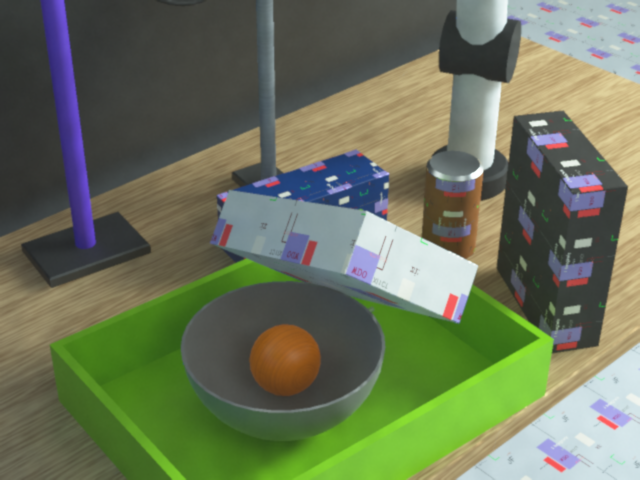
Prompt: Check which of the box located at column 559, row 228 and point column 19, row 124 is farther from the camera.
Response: point column 19, row 124

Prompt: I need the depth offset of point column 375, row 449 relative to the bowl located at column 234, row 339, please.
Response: -167mm

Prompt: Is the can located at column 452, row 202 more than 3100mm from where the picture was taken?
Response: no

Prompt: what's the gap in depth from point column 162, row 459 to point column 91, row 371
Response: 167mm

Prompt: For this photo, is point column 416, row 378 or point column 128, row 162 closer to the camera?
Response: point column 416, row 378

